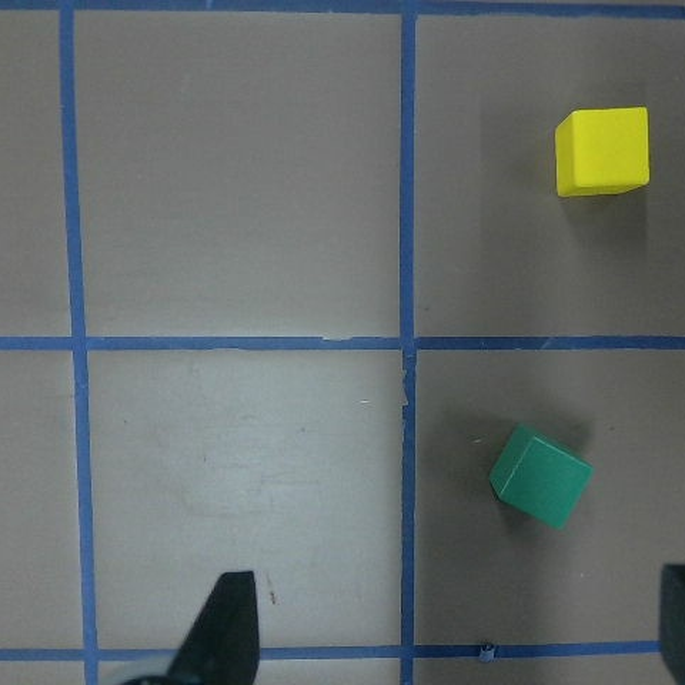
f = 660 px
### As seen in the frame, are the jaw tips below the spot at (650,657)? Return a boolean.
false

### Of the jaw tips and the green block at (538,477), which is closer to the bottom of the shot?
the jaw tips

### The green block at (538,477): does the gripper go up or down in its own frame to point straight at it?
down

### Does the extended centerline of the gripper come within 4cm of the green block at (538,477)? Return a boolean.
false

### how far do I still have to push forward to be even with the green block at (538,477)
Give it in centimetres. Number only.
28.5

